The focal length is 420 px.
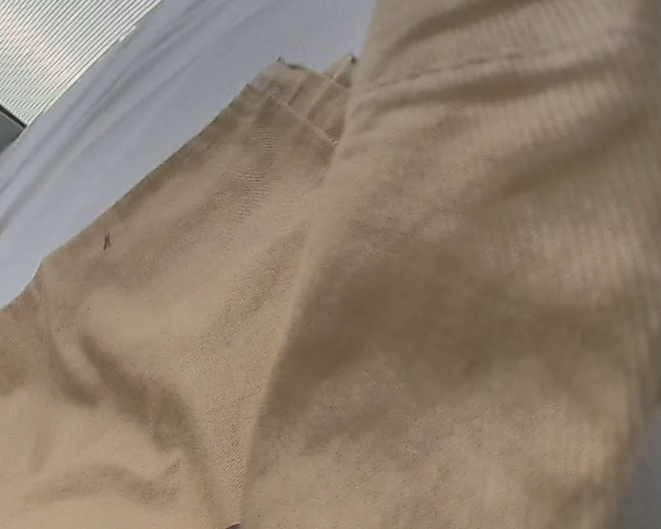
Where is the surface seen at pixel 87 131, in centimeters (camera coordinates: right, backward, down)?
(-29.2, -45.4, -17.2)

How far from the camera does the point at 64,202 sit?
35.4 centimetres

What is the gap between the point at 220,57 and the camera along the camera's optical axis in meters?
0.337

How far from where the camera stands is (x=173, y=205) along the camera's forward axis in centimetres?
17.9

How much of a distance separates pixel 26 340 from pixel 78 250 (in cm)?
5.8

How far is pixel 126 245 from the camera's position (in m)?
0.178

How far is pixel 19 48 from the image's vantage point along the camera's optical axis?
2.941 ft

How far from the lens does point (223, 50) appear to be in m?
0.343

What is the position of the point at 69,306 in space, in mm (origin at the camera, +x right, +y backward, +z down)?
(-125, -176, 18)

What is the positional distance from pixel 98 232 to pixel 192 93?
177mm

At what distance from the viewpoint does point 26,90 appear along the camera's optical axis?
0.974 m

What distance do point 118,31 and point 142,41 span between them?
494 millimetres

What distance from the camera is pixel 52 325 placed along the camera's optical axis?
177 mm

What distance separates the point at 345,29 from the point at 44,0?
43.08 inches

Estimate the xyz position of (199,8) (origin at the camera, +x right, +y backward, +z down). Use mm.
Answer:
(-173, -532, -368)

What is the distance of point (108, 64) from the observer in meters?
0.697
